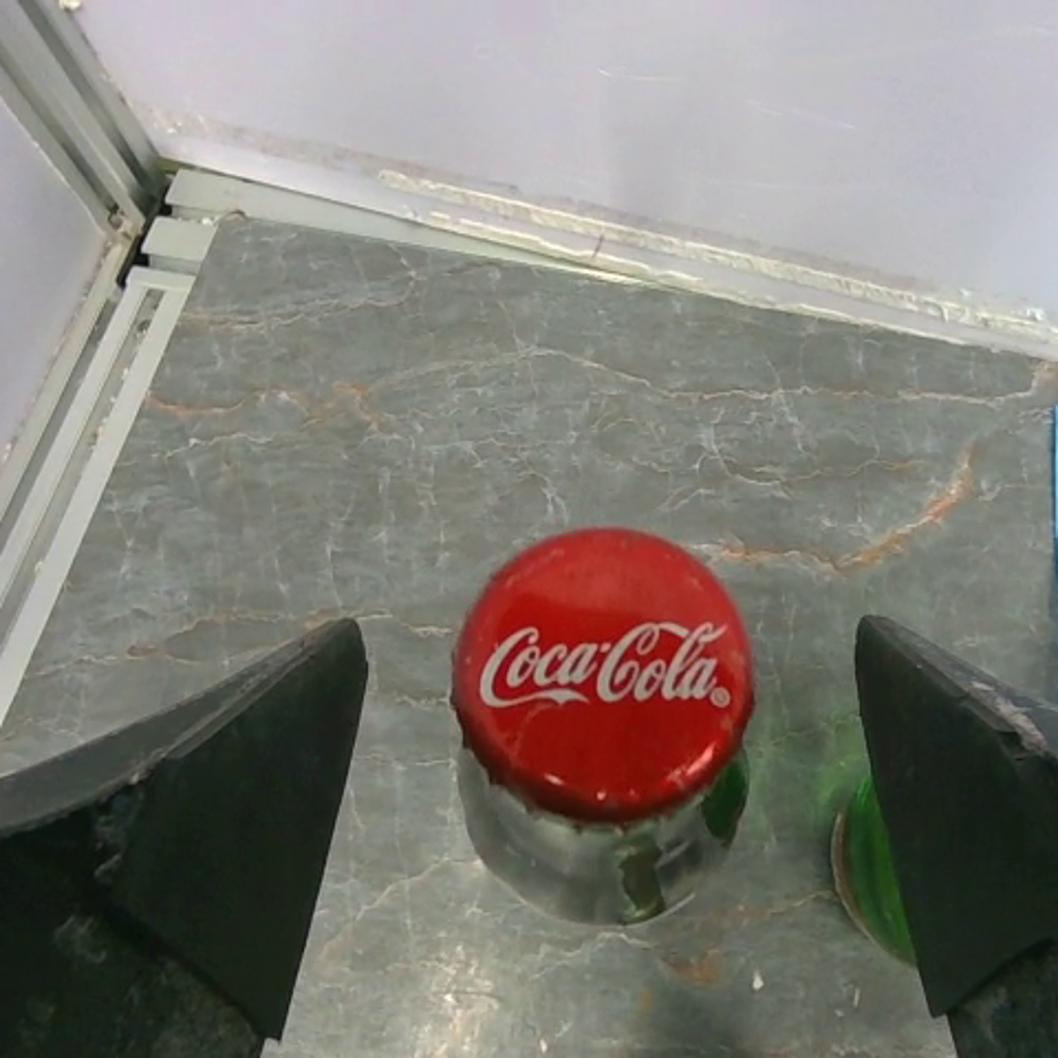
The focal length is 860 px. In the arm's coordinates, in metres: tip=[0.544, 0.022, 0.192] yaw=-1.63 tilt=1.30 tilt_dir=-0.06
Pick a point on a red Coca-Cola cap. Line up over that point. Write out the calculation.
Red Coca-Cola cap: pixel (602, 666)
Going straight down, the gripper lands at: (596, 777)
Offset right in the picture ≈ -0.002 m
Offset up in the picture ≈ -0.024 m (measured in the arm's xy plane; from this camera angle, the point appears above the landing spot)
Picture right, in the arm's axes = (cos(yaw), sin(yaw)) = (cos(-1.63), sin(-1.63)) = (-0.059, -0.998)
Picture up, in the arm's axes = (-sin(yaw), cos(yaw)) = (0.998, -0.059)
Move = offset right * picture right + offset up * picture up = -0.002 * (-0.059, -0.998) + (-0.024) * (0.998, -0.059) = (-0.024, 0.003) m
Goal = tip + move = (0.544, 0.022) + (-0.024, 0.003) = (0.520, 0.025) m
Distance to move = sqrt((-0.024)^2 + 0.003^2) = 0.024 m
Lined up already (within 0.02 m)? 0.024 >= 0.02, so no
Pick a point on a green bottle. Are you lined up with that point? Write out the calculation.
Green bottle: pixel (862, 869)
Going straight down, the gripper lands at: (596, 777)
Offset right in the picture ≈ 0.075 m
Offset up in the picture ≈ -0.034 m
Picture right, in the arm's axes = (cos(yaw), sin(yaw)) = (cos(-1.63), sin(-1.63)) = (-0.059, -0.998)
Picture up, in the arm's axes = (-sin(yaw), cos(yaw)) = (0.998, -0.059)
Move = offset right * picture right + offset up * picture up = 0.075 * (-0.059, -0.998) + (-0.034) * (0.998, -0.059) = (-0.038, -0.073) m
Goal = tip + move = (0.544, 0.022) + (-0.038, -0.073) = (0.506, -0.051) m
Distance to move = sqrt((-0.038)^2 + (-0.073)^2) = 0.082 m
Lined up (within 0.02 m)? 0.082 >= 0.02, so no
